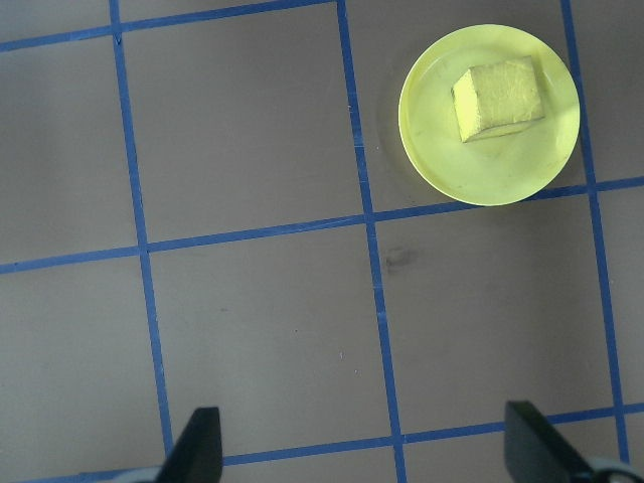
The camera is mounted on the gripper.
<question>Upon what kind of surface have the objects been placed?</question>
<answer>A grey surface with blue grid lines</answer>
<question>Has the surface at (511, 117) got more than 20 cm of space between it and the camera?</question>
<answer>Yes.</answer>
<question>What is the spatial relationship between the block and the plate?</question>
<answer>The block is resting on the plate.</answer>
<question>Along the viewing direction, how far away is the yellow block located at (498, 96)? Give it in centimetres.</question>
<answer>44.8 cm.</answer>
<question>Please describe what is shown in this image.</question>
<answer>The image shows a yellow block on a round yellow plate, set on a grey surface marked with a blue grid, with dark gripper fingers visible at the lower edge.</answer>
